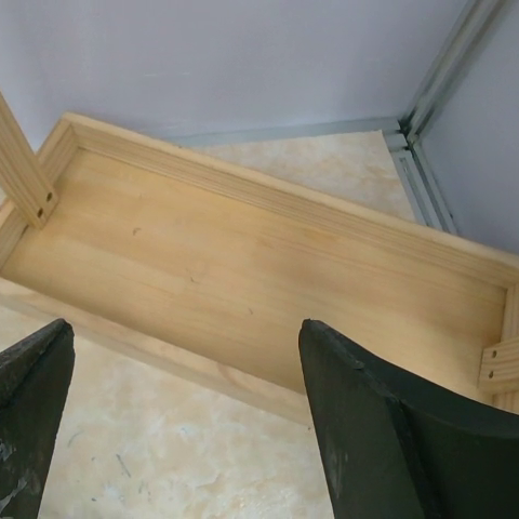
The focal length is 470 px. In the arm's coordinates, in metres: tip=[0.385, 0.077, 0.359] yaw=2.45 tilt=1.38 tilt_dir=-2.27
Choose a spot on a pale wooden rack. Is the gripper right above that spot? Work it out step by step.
Pale wooden rack: at (186, 254)
Spot straight below the gripper: (194, 459)
Error right in the picture ≈ -0.010 m
Error up in the picture ≈ 0.215 m
Picture right, in the arm's axes = (cos(yaw), sin(yaw)) = (cos(2.45), sin(2.45)) = (-0.770, 0.638)
Picture up, in the arm's axes = (-sin(yaw), cos(yaw)) = (-0.638, -0.770)
Move = error right × picture right + error up × picture up = -0.010 × (-0.770, 0.638) + 0.215 × (-0.638, -0.770) = (-0.129, -0.172) m
Goal = tip + move = (0.385, 0.077) + (-0.129, -0.172) = (0.256, -0.095) m
Distance to move = √((-0.129)² + (-0.172)²) = 0.215 m
Lined up (within 0.02 m)? 0.215 ≥ 0.02, so no
